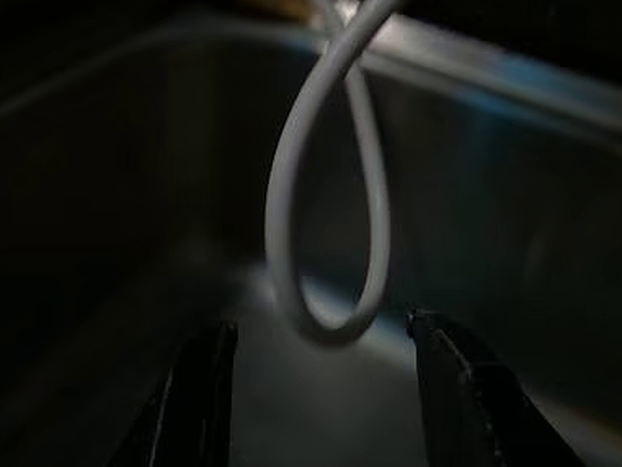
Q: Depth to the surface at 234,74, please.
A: approximately 37.2 cm
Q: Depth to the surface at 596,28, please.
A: approximately 34.3 cm
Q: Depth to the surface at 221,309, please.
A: approximately 43.2 cm
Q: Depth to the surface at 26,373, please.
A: approximately 36.1 cm
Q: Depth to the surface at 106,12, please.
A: approximately 33.2 cm
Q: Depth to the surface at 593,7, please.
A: approximately 35.4 cm
